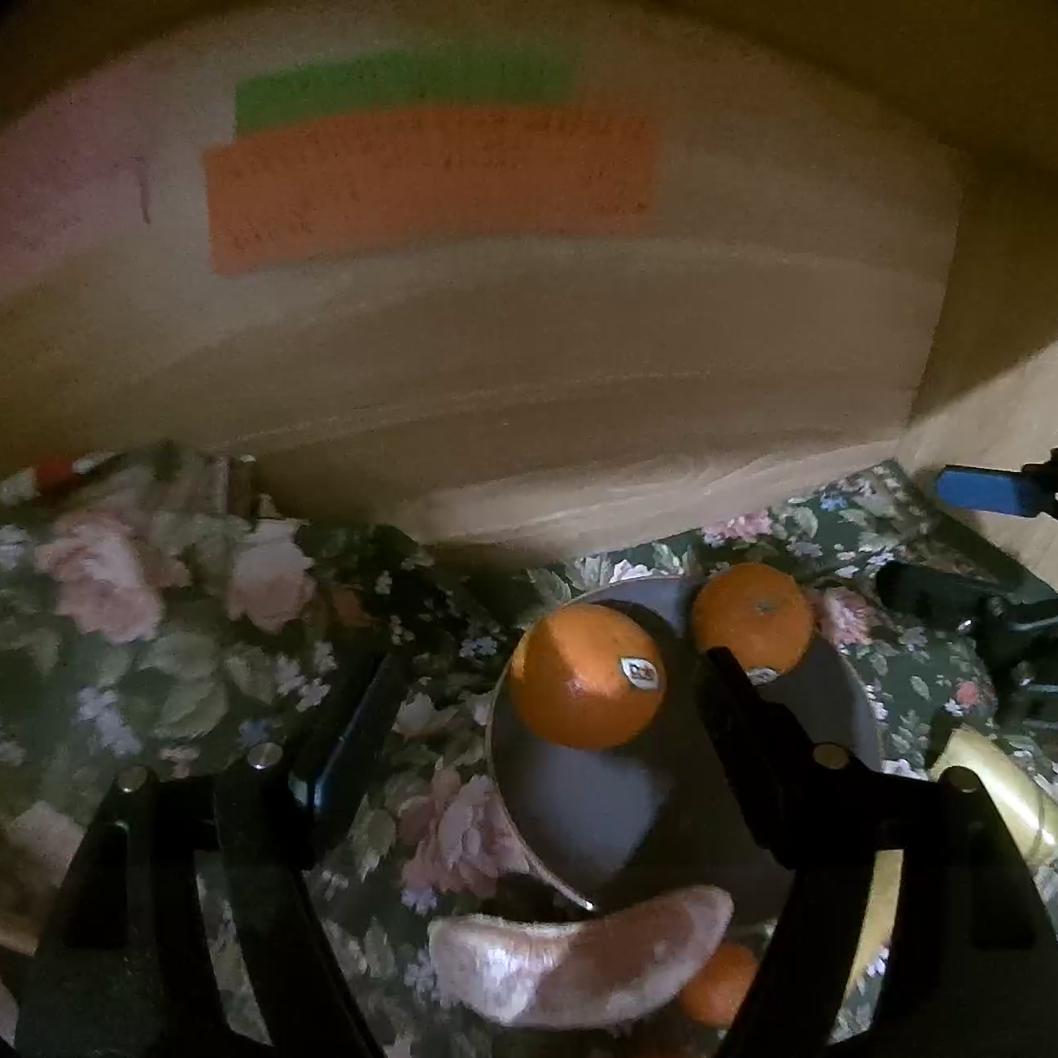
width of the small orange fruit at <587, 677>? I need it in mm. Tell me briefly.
Around 62 mm, I'd say.
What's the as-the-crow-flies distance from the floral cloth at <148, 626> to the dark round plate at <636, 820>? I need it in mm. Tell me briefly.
205 mm
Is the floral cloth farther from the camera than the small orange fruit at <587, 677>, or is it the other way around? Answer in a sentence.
I'd go with the small orange fruit.
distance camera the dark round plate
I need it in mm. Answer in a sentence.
That's 187 mm.
